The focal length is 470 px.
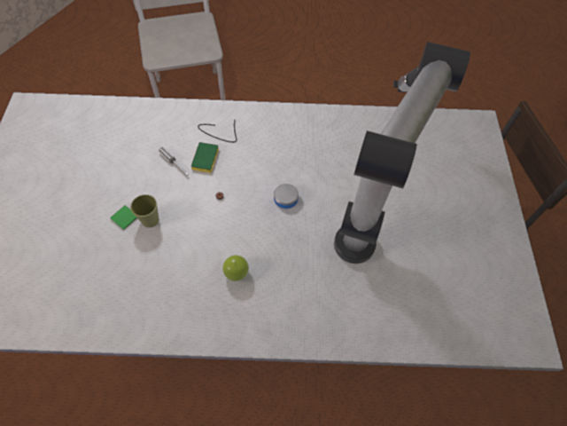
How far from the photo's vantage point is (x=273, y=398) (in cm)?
214.6

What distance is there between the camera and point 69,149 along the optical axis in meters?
1.699

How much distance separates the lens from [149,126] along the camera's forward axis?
1761 mm

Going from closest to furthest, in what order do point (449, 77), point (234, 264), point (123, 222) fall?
point (449, 77) → point (234, 264) → point (123, 222)

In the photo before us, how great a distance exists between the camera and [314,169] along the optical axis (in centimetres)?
167.7

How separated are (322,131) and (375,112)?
0.234 metres

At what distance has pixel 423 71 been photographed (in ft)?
3.826

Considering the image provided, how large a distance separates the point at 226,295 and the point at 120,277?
1.106ft

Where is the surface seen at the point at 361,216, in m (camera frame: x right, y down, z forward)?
(0.208, 0.008, 1.258)

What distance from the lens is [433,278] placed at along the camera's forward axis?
4.844ft

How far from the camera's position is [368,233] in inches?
53.14

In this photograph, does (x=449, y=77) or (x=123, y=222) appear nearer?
(x=449, y=77)

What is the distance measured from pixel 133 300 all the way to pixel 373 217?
0.755 m

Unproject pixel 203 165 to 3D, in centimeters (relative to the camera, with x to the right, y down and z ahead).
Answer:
(-28.1, -16.6, 164.6)

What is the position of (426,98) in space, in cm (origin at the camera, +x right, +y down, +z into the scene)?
(33.4, -26.8, 109.6)

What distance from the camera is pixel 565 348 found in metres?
2.294

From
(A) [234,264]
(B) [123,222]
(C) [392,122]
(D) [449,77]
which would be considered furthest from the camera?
(B) [123,222]

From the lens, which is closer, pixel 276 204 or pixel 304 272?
pixel 304 272

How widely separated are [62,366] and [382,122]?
5.946 feet

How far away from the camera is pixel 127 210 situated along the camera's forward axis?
1564 millimetres

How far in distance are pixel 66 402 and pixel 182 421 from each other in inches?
21.06

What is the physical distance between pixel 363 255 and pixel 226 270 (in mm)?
429

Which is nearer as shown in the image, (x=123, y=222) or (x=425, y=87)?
(x=425, y=87)
